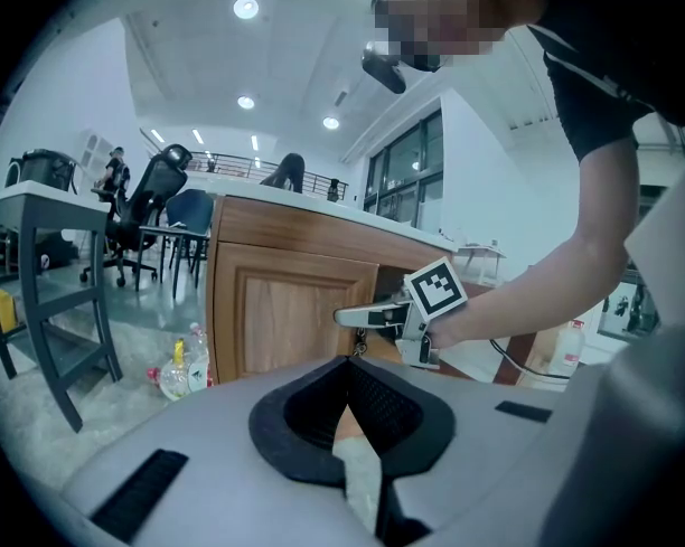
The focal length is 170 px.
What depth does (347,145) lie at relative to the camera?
546.9cm

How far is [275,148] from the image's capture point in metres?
5.004

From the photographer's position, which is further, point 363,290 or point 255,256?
point 363,290

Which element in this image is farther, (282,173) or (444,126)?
(444,126)

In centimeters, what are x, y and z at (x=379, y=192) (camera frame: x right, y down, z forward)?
(116.2, -251.2, 489.5)

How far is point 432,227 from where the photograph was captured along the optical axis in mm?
3256

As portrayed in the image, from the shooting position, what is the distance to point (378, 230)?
0.338 m

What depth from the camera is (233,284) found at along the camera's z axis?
247mm

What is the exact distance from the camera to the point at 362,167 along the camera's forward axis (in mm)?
5557

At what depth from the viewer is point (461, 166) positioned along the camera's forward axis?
7.422 feet

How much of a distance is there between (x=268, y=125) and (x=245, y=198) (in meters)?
6.924

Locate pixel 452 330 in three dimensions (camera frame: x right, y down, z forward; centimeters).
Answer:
(15.2, 7.9, 20.3)

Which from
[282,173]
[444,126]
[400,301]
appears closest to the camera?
[400,301]

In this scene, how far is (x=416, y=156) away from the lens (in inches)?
144.79

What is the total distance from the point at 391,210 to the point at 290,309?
15.678 feet

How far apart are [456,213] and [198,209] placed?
3.367 meters

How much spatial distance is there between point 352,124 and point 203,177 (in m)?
5.133

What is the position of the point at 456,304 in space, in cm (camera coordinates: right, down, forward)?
(14.4, 4.0, 18.9)

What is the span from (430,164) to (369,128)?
2494mm

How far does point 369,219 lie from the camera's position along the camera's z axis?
0.324m

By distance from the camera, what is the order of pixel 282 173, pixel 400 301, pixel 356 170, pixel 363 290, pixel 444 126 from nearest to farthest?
pixel 400 301 < pixel 363 290 < pixel 282 173 < pixel 444 126 < pixel 356 170

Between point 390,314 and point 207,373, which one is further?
point 207,373

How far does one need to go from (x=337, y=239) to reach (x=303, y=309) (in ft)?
0.464
